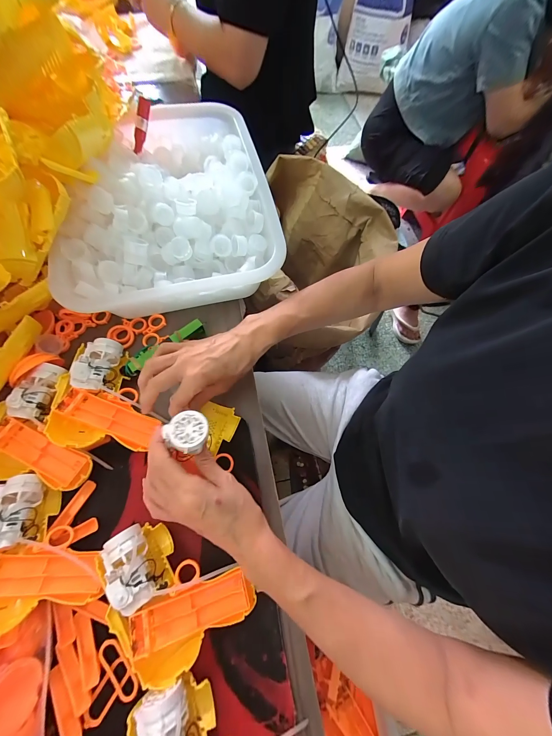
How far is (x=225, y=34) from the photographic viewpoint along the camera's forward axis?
568 mm

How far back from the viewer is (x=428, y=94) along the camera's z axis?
3.151 ft

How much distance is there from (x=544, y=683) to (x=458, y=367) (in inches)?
8.32

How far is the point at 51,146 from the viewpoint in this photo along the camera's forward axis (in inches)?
12.59

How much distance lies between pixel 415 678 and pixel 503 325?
0.287m

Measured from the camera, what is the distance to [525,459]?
0.563ft

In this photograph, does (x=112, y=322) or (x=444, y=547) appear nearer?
(x=444, y=547)

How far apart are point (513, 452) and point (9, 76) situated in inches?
24.18

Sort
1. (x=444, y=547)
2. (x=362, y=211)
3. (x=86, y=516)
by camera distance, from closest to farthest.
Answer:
(x=444, y=547), (x=86, y=516), (x=362, y=211)

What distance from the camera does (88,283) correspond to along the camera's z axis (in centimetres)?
33.8

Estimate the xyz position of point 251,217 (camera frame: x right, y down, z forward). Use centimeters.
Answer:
(-3.6, -22.2, 39.7)

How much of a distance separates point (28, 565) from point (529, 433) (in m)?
0.448

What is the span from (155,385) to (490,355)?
0.316m

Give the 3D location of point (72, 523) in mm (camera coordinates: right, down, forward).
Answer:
(-232, 177, 307)

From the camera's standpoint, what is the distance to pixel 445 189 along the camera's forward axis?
1060mm

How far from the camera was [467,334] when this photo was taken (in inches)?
9.12

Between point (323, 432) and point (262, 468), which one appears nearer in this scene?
point (262, 468)

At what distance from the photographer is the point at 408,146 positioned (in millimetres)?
1050

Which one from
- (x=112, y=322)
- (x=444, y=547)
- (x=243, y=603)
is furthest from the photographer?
(x=112, y=322)

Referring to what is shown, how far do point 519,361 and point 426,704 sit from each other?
10.67 inches

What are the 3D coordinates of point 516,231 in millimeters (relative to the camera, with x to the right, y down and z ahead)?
(181, -103, 203)

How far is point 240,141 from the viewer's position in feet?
1.392

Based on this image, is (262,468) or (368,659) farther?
(262,468)
